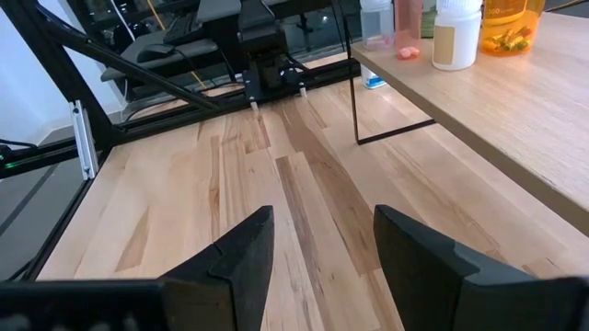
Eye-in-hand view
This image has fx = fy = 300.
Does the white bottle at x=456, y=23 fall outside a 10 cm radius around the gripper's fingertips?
yes

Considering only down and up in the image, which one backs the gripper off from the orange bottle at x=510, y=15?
down

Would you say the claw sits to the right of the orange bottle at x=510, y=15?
no

